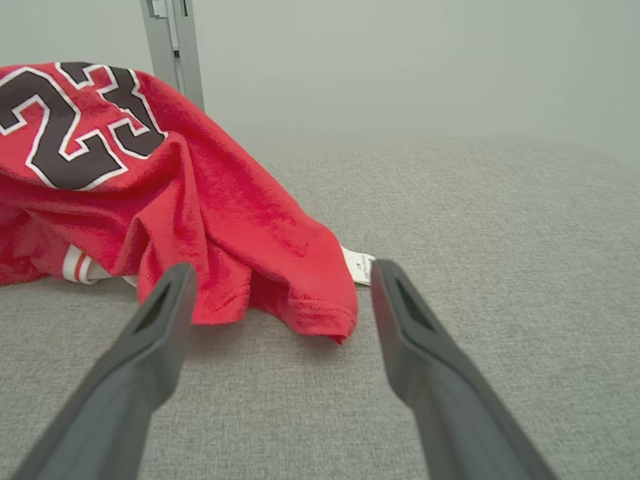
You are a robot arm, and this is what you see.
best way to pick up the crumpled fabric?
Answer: Pinch a raised fold and lift slowly.
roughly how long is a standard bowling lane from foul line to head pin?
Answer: About 18 m (60 ft).
Estimate depth: the spot at 205,155. I need it in centimeters. A rough figure will do. Reply in plain English.
Answer: In camera coordinates, the spot at 205,155 has a depth of 25 centimetres.
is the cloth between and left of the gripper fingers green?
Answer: No, it's red.
Which is closer: the spot at 133,401, the spot at 313,34? Reply in plain English.
Answer: Of the two, the spot at 133,401 and the spot at 313,34, the one nearest the camera is the spot at 133,401.
Give the depth of the garment located at 99,171 relative to the camera. I need it in centimeters. A rough figure will do. Reply in plain English.
Answer: In camera coordinates, the garment located at 99,171 has a depth of 22 centimetres.
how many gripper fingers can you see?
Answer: There are two gripper fingers in view.
The spot at 581,256 — depth? I need it in centimeters. A rough figure will do. Reply in plain English.
Answer: The spot at 581,256 lies at roughly 32 centimetres from the camera.
